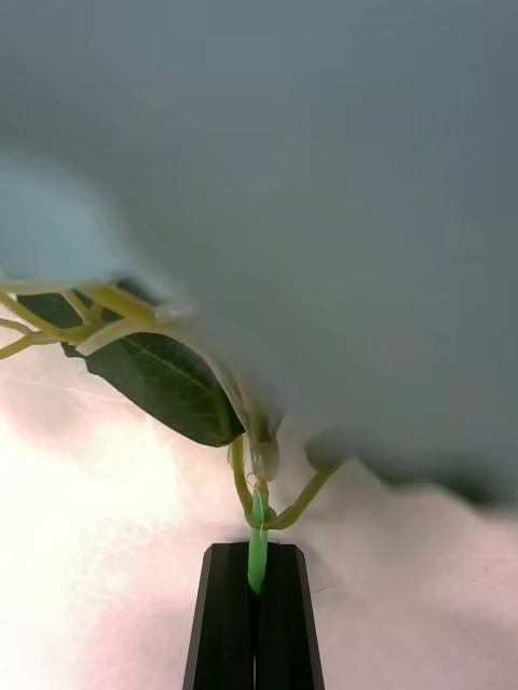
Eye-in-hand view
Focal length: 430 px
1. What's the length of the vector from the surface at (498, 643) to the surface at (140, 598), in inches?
My estimate is 4in.
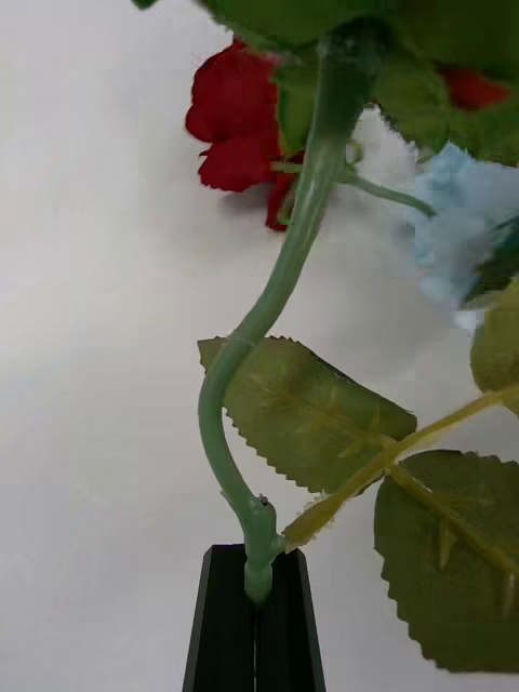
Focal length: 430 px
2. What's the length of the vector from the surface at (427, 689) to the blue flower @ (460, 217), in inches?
My estimate is 11in.
